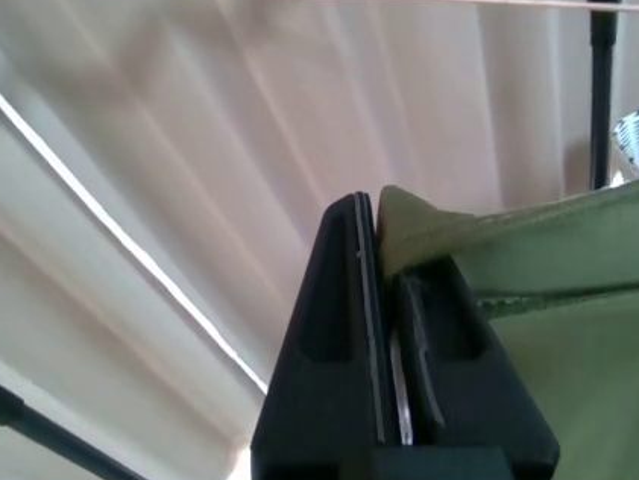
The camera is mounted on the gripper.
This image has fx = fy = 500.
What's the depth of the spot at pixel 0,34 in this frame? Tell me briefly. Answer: Relative to the camera, the spot at pixel 0,34 sits at a depth of 48.5 cm.
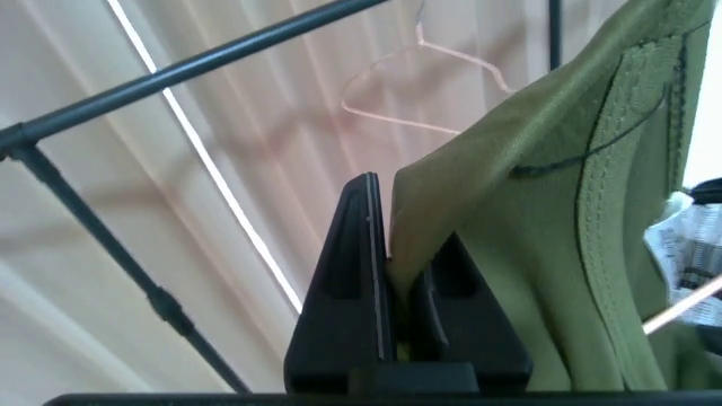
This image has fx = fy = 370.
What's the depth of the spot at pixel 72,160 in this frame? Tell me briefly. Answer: Relative to the camera, the spot at pixel 72,160 sits at a depth of 63.0 cm.
